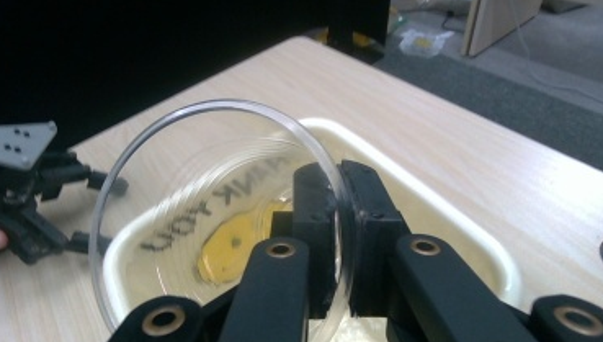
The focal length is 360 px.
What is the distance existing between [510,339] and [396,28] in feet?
6.685

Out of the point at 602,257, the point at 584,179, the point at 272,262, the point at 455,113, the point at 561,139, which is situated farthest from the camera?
the point at 561,139

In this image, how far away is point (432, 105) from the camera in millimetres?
459

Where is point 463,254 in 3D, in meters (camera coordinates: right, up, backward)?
(0.077, -0.040, -0.171)

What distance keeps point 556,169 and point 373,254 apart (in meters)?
0.381

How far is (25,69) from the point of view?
88.1 cm

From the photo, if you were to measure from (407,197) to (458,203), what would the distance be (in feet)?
0.630

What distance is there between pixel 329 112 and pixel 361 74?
9.6 cm

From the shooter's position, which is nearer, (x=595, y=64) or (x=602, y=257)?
(x=602, y=257)

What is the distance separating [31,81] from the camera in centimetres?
90.0

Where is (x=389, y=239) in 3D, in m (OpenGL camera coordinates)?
(0.020, -0.015, -0.080)

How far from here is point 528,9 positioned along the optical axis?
1.716 meters

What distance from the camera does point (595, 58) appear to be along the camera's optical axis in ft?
4.970

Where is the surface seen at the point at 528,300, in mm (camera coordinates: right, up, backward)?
(181, -103, -285)

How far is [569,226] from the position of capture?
324 millimetres

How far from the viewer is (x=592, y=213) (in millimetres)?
329

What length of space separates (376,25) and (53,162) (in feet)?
4.648

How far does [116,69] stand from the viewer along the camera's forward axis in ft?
3.409

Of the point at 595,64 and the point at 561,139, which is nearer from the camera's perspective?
the point at 561,139

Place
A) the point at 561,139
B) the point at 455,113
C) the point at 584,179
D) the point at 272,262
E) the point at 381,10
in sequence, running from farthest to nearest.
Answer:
the point at 381,10 → the point at 561,139 → the point at 455,113 → the point at 584,179 → the point at 272,262

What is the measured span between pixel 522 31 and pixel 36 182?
6.667ft

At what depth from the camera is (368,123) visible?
45.2cm
